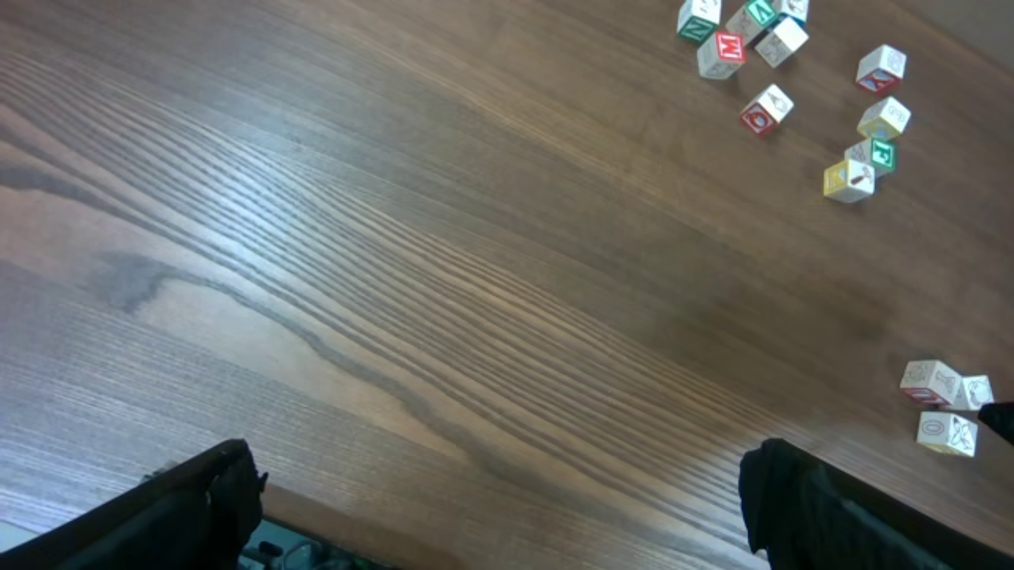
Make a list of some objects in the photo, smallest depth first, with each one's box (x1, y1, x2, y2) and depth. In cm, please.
white letter cube: [917, 412, 978, 458], 46.1 cm
white letter cube: [900, 361, 962, 405], 46.6 cm
white letter cube: [697, 32, 746, 79], 48.3 cm
white letter cube: [740, 84, 794, 136], 48.4 cm
white letter cube: [824, 160, 875, 203], 48.5 cm
white letter cube: [844, 139, 897, 177], 50.0 cm
white letter cube: [756, 17, 808, 68], 50.4 cm
white letter cube: [857, 97, 911, 141], 51.2 cm
white letter cube: [856, 44, 906, 93], 52.9 cm

